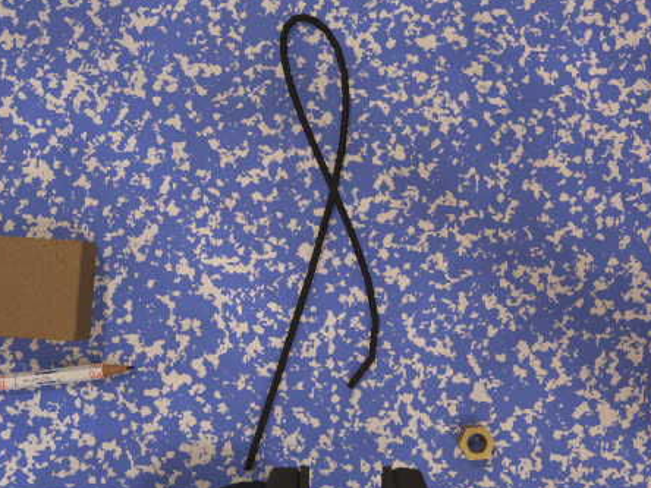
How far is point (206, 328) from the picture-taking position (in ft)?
1.329

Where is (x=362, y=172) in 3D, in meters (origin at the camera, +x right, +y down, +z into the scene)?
(0.024, -0.045, 0.414)

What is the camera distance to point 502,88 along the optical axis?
1.376ft

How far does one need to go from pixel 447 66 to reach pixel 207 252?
19.4 centimetres

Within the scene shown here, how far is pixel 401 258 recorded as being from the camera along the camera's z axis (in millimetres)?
410

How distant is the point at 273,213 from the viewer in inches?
16.20

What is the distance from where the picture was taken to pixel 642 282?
411 millimetres

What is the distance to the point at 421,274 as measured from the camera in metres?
0.409

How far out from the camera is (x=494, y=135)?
417 millimetres

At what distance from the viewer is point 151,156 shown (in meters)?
0.414

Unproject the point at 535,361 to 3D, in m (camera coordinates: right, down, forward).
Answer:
(0.132, 0.074, 0.406)

